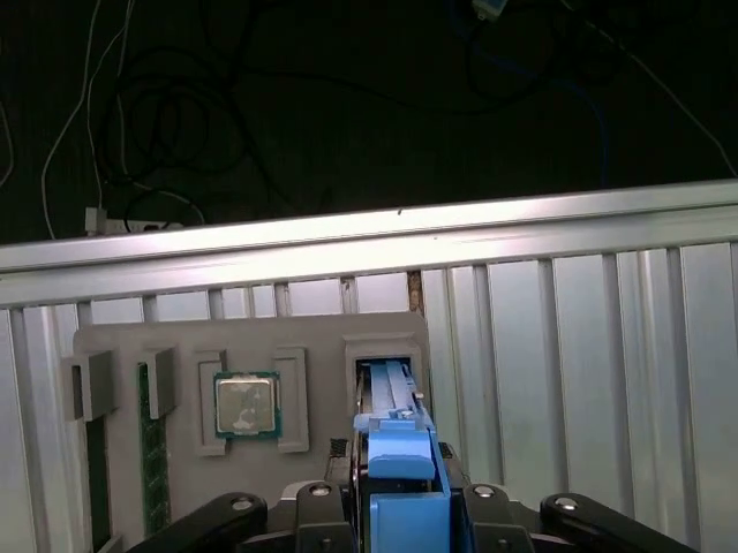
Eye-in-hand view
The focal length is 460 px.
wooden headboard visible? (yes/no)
no
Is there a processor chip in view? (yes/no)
yes
